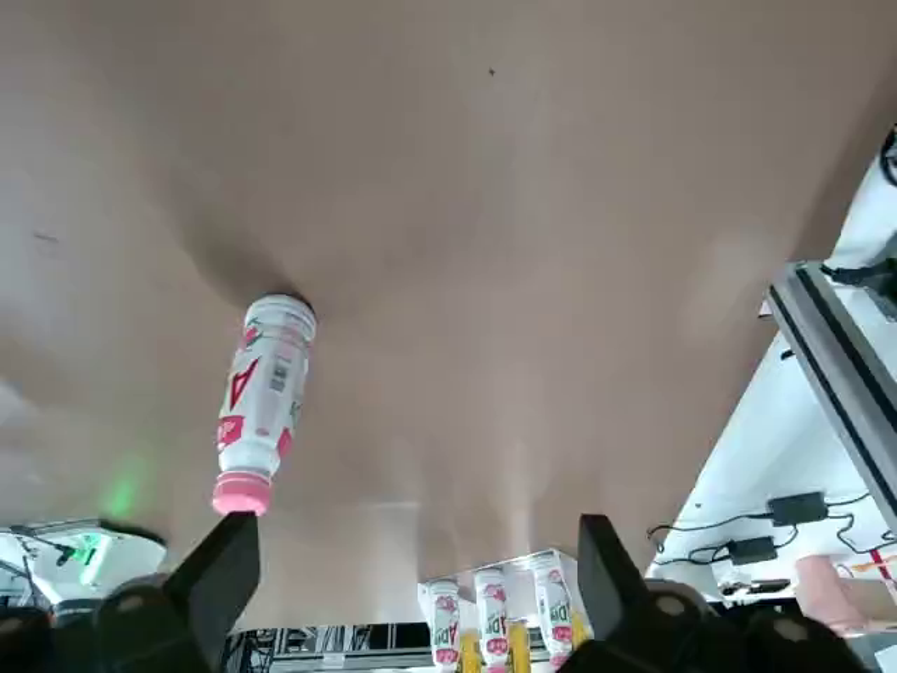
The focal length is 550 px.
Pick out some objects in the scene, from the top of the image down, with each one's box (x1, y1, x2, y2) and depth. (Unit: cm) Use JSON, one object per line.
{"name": "aluminum profile beam", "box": [768, 262, 897, 530], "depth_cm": 46.1}
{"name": "white pink plastic bottle", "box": [212, 294, 317, 516], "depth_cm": 43.3}
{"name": "black power adapter", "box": [768, 492, 828, 527], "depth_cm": 92.3}
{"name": "black power adapter", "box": [726, 536, 778, 565], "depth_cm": 107.8}
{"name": "white pink plastic bottle", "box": [533, 554, 573, 670], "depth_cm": 102.6}
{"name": "pink cylindrical object", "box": [795, 555, 868, 634], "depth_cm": 115.4}
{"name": "white pink plastic bottle", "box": [474, 568, 509, 673], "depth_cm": 113.9}
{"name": "white pink plastic bottle", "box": [427, 580, 460, 672], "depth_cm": 119.0}

